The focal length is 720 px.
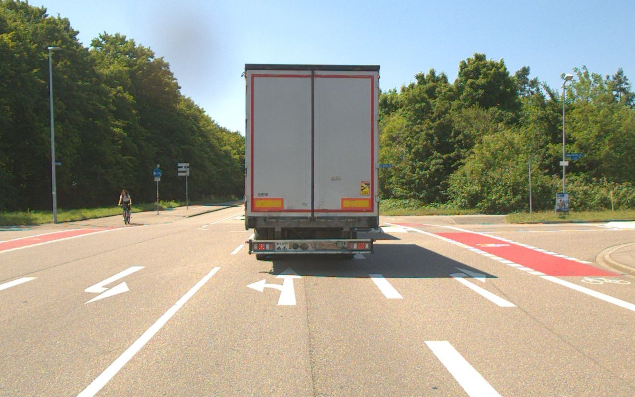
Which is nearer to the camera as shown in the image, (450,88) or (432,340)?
(432,340)

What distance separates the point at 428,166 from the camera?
49.5m

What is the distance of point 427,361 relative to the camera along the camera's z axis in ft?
21.6

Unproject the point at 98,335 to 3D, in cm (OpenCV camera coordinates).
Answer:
(-233, 139, 764)

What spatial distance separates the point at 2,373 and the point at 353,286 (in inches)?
255

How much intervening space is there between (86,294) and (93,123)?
59.5 meters

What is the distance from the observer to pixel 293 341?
748 centimetres

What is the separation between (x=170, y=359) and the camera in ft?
21.4

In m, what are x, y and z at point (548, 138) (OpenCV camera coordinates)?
(14.91, -3.71, 46.24)

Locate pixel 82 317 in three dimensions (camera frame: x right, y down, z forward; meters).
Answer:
(-2.84, 1.38, 8.67)

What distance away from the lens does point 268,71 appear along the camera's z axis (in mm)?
13050

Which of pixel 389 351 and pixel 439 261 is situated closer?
pixel 389 351

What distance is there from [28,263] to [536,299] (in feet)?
35.2

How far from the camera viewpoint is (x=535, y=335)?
7.83m

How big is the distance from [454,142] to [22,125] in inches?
1239

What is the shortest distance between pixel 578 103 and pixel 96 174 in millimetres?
39193

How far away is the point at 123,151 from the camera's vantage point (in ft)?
249

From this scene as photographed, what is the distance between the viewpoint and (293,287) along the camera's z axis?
11615 millimetres

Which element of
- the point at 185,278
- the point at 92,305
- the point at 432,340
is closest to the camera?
the point at 432,340

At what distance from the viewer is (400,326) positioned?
327 inches

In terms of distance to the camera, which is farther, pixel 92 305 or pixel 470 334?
pixel 92 305

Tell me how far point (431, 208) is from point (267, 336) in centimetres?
4004

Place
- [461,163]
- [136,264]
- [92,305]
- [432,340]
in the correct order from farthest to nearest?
[461,163]
[136,264]
[92,305]
[432,340]
